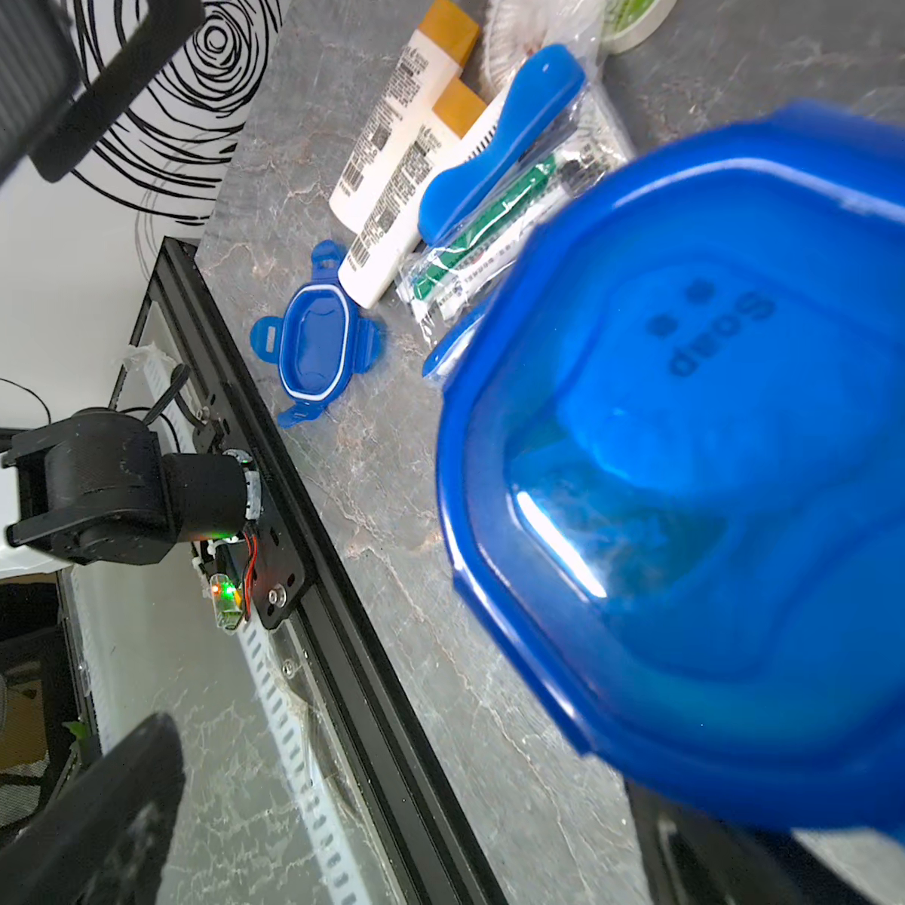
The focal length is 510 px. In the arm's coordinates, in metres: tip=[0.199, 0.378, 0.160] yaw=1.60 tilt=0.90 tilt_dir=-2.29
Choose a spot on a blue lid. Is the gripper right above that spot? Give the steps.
Blue lid: at (319, 344)
Where the gripper would land: (655, 615)
Gap right in the picture ≈ -0.217 m
Gap up in the picture ≈ 0.147 m
Picture right, in the arm's axes = (cos(yaw), sin(yaw)) = (cos(1.60), sin(1.60)) = (-0.029, 1.000)
Picture up, in the arm's axes = (-sin(yaw), cos(yaw)) = (-1.000, -0.029)
Move = gap right * picture right + gap up * picture up = -0.217 * (-0.029, 1.000) + 0.147 * (-1.000, -0.029) = (-0.141, -0.221) m
Goal = tip + move = (0.199, 0.378) + (-0.141, -0.221) = (0.058, 0.157) m
Distance to move = sqrt((-0.141)^2 + (-0.221)^2) = 0.262 m
Lined up (within 0.02 m)? 0.262 >= 0.02, so no
